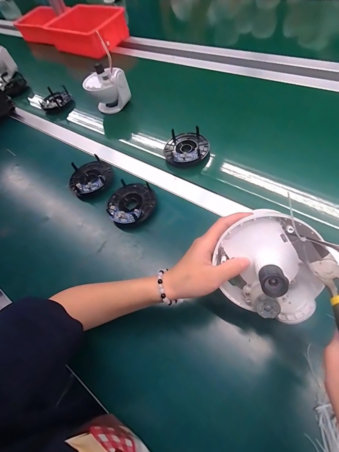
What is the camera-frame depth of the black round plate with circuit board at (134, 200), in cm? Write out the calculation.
Opposite edges: (107, 203), (156, 202)
Actual span across the line of sight ≈ 10.2 cm
Span in pixels = √((156 − 107)² + (203 − 202)²) = 49 px
Focal length ≈ 230 px
Distance from the camera = focal length × actual span ÷ span in pixels = 230 × 10.2 ÷ 49 = 47.9 cm
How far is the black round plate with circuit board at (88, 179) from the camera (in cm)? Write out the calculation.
Opposite edges: (69, 185), (113, 170)
Actual span across the line of sight ≈ 10.8 cm
Span in pixels = √((113 − 69)² + (185 − 170)²) = 46 px
Distance from the camera = focal length × actual span ÷ span in pixels = 230 × 10.8 ÷ 46 = 54.0 cm
